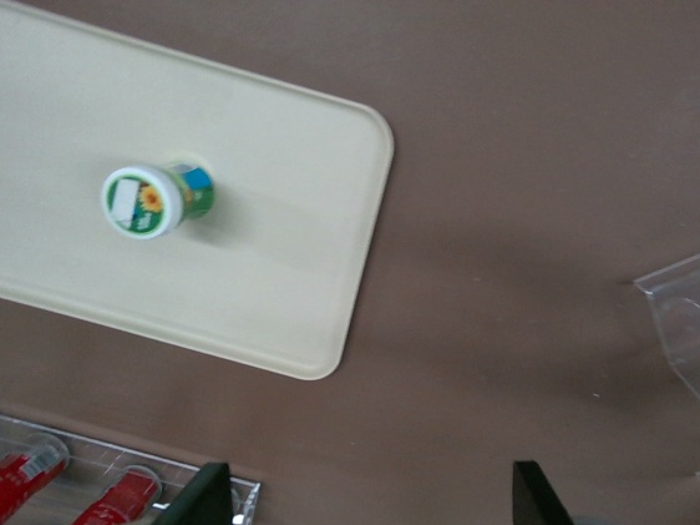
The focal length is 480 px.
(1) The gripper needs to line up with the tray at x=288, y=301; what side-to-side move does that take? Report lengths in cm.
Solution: left 10.5 cm
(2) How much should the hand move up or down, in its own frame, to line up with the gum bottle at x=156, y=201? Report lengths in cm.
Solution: up 10.0 cm
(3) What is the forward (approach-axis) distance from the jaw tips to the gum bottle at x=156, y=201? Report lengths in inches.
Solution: about 8.4 in
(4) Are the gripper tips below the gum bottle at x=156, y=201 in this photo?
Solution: yes
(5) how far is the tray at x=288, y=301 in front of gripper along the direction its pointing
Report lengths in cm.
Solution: about 31.6 cm
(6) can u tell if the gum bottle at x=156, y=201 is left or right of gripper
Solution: left
